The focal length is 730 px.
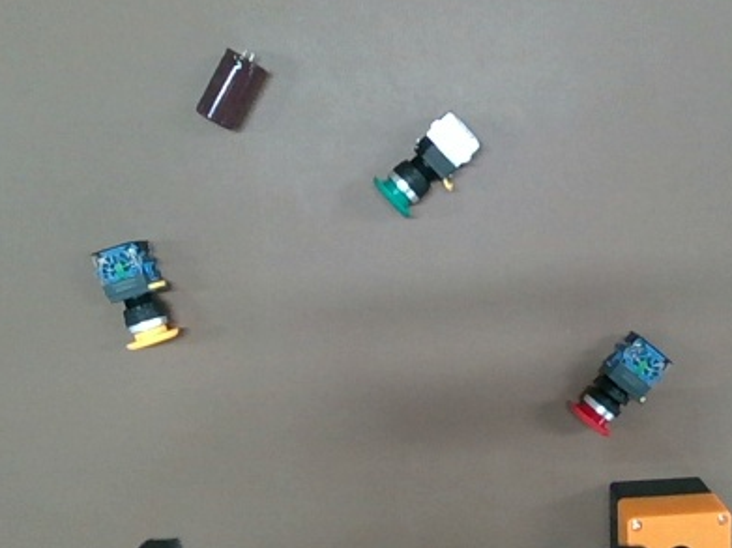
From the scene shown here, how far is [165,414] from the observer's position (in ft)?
1.965

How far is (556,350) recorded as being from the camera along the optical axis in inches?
21.84

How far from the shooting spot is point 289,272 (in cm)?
57.1

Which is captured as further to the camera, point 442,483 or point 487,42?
point 442,483

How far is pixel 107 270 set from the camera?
56.0cm

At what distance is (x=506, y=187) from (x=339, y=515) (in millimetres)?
297

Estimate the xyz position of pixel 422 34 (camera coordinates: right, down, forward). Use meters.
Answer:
(0.042, -0.175, 0.534)

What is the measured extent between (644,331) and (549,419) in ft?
0.337

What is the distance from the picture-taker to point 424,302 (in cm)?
56.2

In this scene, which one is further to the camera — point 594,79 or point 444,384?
point 444,384

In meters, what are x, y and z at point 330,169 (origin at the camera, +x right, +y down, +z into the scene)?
(-0.026, -0.079, 0.556)

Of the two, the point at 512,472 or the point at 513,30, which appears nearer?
the point at 513,30

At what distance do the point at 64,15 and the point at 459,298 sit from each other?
35.8 cm

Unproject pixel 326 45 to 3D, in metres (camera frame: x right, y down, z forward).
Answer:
(-0.028, -0.167, 0.543)

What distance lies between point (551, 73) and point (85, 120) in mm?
350

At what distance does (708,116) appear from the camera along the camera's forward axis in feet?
1.695

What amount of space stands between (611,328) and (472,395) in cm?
12.1

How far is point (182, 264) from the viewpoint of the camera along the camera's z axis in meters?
0.580

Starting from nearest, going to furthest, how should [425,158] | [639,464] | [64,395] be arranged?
1. [425,158]
2. [639,464]
3. [64,395]

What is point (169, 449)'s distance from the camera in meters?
0.603

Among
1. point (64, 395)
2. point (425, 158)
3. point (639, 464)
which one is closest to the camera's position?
point (425, 158)

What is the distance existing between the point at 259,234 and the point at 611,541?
0.376m

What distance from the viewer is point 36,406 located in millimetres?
611
